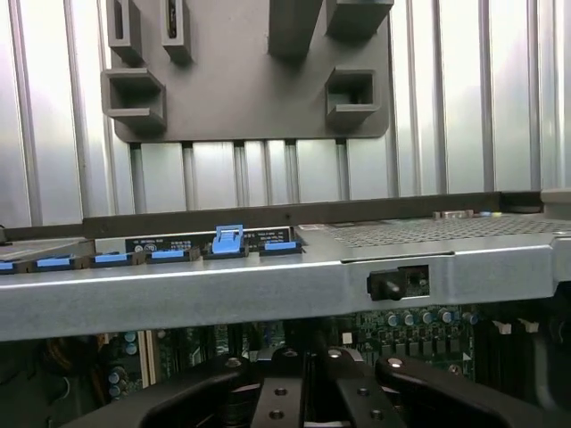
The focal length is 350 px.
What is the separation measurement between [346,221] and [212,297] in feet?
0.560

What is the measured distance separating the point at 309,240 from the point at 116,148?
0.184 meters

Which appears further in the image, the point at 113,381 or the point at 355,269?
the point at 113,381

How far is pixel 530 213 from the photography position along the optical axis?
9.16 inches

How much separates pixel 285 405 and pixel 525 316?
0.849 feet

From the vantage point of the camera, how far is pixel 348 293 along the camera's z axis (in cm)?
10.7

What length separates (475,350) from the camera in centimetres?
26.6

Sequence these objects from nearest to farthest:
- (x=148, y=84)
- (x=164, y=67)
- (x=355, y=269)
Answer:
(x=355, y=269), (x=148, y=84), (x=164, y=67)

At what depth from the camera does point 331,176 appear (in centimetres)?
27.5

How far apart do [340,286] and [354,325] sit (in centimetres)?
16.7

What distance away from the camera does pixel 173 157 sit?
0.885 feet

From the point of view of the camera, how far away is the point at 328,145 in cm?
27.5

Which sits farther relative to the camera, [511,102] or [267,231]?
[511,102]

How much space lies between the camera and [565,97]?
281 mm

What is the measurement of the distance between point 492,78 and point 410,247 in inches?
9.13

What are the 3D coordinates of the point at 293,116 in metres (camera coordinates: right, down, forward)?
(0.007, -0.078, 0.268)

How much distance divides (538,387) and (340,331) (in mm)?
164

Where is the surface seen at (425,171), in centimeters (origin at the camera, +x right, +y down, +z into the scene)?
(11.2, -3.7, 27.9)

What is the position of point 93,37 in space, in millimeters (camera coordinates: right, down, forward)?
(-145, -138, 263)

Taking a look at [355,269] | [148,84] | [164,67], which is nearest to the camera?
[355,269]

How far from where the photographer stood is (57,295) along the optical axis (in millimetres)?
104

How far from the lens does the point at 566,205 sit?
20.7 cm

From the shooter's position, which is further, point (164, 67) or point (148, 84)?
point (164, 67)
